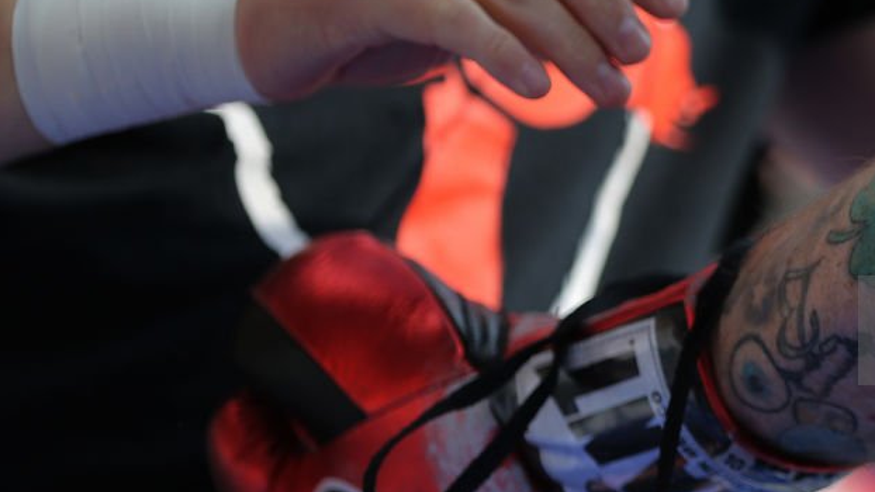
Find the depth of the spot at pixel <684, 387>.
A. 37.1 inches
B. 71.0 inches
A. 37.1 inches
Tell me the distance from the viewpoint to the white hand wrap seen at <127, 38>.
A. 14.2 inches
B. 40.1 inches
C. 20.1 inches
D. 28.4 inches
B. 40.1 inches
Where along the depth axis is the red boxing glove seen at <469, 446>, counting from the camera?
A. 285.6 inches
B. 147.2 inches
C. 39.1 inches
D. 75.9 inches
C. 39.1 inches
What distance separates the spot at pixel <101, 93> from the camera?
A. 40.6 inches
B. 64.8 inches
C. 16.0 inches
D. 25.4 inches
A. 40.6 inches
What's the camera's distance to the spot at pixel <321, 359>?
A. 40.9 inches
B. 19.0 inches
A. 40.9 inches
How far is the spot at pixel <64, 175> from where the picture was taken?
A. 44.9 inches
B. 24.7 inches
A. 44.9 inches
